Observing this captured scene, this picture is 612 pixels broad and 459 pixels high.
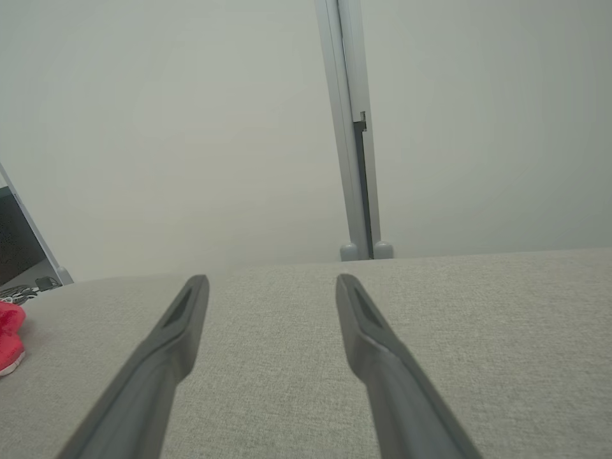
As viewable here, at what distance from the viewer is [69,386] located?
242mm

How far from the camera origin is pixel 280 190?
0.684 metres

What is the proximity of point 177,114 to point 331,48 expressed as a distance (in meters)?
0.337

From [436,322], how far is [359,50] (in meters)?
0.488

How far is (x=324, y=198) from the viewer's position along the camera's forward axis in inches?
26.46

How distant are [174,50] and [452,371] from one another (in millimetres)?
703

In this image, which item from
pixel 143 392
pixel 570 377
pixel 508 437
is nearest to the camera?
pixel 143 392

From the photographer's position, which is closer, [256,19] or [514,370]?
[514,370]

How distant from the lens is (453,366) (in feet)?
0.684

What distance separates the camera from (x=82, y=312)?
392 mm

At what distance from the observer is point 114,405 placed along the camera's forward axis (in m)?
0.055

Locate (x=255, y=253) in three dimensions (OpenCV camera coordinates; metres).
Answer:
(-0.125, 0.058, 0.756)

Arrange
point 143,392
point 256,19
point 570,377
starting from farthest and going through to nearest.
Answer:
point 256,19
point 570,377
point 143,392

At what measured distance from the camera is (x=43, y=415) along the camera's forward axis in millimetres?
216

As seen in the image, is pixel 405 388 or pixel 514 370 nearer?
pixel 405 388

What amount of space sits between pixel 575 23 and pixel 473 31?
0.436 feet

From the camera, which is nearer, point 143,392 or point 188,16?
point 143,392

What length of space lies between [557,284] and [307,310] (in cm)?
21.1

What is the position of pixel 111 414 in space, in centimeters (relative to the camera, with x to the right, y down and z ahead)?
(-3.7, 3.6, 5.3)

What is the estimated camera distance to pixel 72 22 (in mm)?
630

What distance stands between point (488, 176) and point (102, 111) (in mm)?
814

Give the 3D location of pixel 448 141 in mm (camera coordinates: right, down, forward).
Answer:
(242, -149, 585)

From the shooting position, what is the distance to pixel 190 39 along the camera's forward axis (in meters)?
0.605
